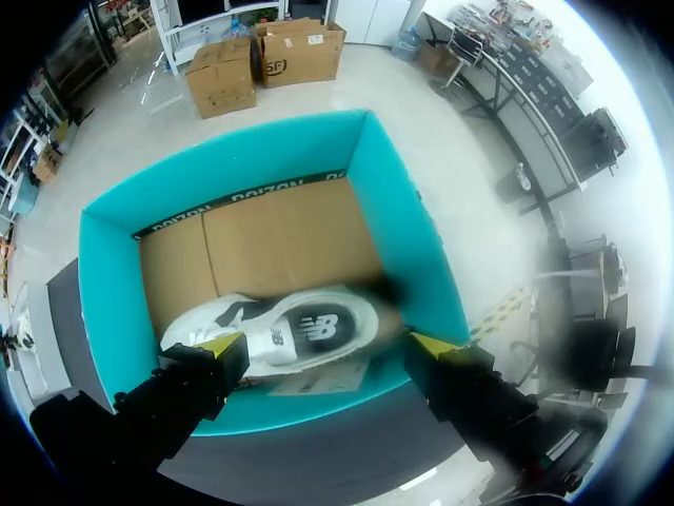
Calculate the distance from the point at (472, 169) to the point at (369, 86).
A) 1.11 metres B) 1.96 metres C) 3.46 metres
A
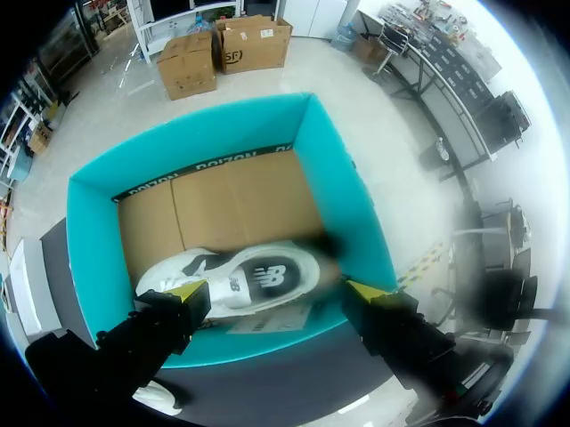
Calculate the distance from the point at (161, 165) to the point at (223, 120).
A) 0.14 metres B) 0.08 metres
A
